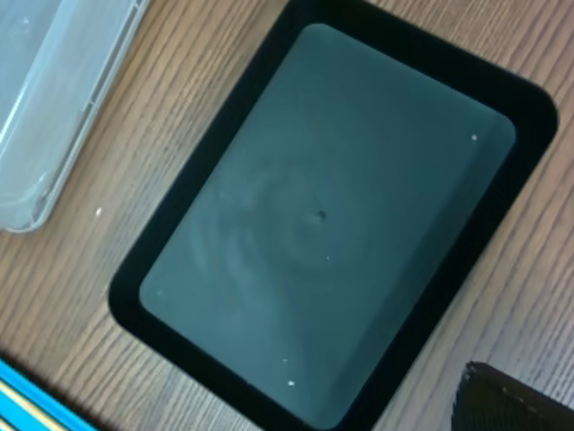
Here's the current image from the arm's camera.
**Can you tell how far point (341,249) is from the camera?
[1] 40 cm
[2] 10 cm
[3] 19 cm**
1

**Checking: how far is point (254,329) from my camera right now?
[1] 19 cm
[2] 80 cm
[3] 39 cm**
3

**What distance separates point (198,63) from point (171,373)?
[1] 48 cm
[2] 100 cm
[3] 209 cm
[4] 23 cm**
4

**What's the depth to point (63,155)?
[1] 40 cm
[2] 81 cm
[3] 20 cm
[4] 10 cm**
1

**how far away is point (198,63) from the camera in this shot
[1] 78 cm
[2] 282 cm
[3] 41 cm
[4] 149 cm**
3

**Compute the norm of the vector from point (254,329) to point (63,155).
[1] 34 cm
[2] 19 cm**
2

